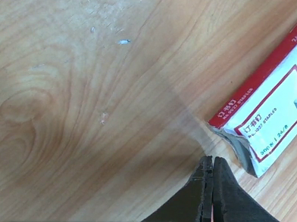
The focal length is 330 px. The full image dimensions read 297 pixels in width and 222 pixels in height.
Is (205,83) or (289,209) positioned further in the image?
(289,209)

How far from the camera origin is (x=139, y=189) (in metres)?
0.139

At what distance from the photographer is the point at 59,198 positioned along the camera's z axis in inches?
4.98

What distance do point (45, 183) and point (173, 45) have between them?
0.068m

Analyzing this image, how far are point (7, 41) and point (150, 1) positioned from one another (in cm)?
4.8

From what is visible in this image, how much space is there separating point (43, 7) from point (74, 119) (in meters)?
0.037

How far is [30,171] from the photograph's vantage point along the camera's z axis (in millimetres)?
120

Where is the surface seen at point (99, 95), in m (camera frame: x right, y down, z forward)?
(-0.017, -0.005, 0.122)

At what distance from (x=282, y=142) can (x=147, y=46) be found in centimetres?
8.0

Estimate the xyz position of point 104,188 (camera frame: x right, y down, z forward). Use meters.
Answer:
(-0.017, 0.030, 0.133)

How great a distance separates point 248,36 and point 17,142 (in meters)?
0.099

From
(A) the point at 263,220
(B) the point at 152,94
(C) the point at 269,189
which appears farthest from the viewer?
(C) the point at 269,189

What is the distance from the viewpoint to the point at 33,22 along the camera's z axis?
0.356 ft

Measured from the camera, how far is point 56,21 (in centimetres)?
11.1

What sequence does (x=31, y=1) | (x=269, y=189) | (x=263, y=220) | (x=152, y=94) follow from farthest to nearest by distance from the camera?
(x=269, y=189)
(x=152, y=94)
(x=31, y=1)
(x=263, y=220)

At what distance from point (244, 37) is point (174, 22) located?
0.114 feet

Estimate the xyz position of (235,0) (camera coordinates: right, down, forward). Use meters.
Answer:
(0.036, -0.046, 0.133)

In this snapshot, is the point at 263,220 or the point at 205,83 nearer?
the point at 263,220

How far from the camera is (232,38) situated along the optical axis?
138 mm

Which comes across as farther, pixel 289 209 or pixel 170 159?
pixel 289 209

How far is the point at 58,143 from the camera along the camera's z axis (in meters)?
0.121

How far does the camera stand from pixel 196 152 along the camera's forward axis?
14.6cm

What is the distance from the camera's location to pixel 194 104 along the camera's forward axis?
13.9 cm
